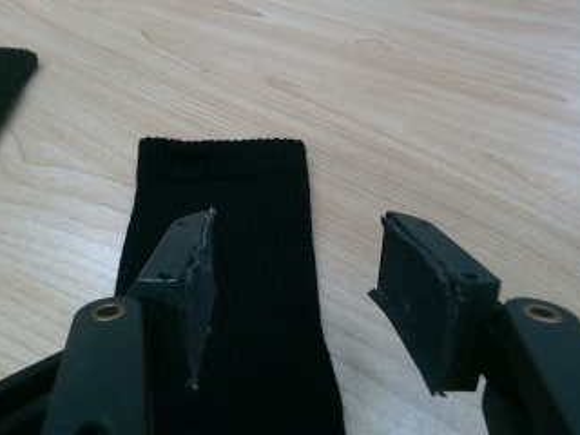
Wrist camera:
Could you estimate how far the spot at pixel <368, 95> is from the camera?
20.6 cm
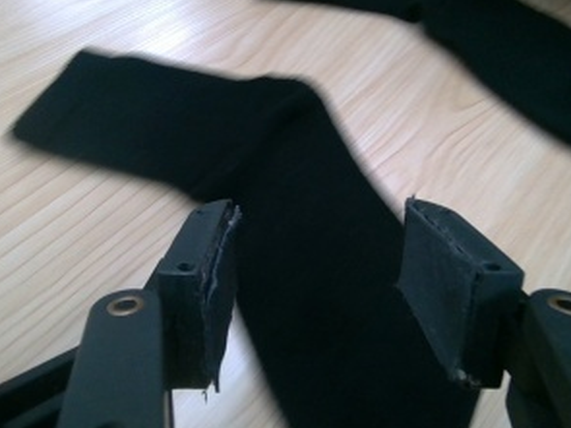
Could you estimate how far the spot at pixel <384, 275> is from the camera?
16.8 cm
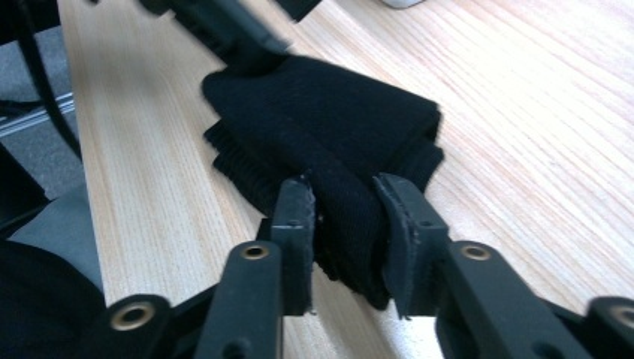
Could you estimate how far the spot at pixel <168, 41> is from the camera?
20.9 cm
